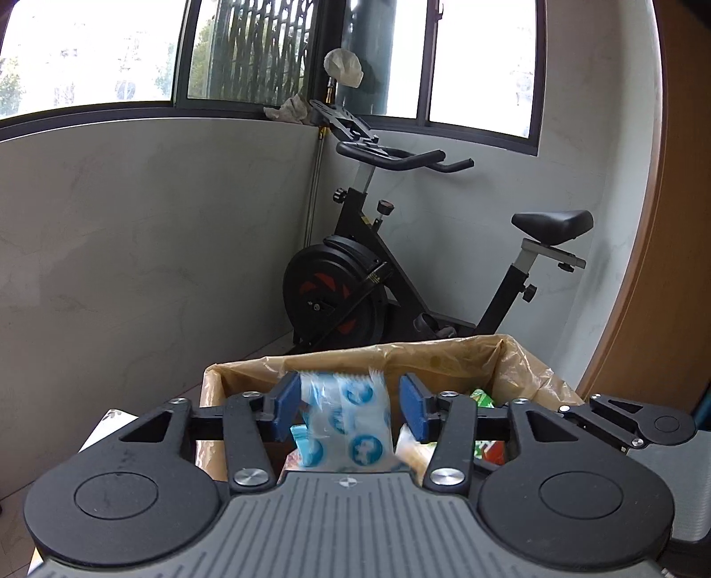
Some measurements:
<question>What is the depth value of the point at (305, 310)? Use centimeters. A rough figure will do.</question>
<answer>Maybe 145 cm.</answer>
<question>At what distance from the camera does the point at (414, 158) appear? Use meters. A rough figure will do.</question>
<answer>The point at (414, 158) sits about 0.78 m away.</answer>
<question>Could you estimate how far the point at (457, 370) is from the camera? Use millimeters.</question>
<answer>Its depth is about 327 mm.</answer>
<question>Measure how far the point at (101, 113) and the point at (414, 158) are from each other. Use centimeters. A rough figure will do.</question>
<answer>They're about 97 cm apart.</answer>
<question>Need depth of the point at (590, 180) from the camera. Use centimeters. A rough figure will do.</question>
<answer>Roughly 87 cm.</answer>
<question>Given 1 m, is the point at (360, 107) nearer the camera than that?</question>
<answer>no</answer>
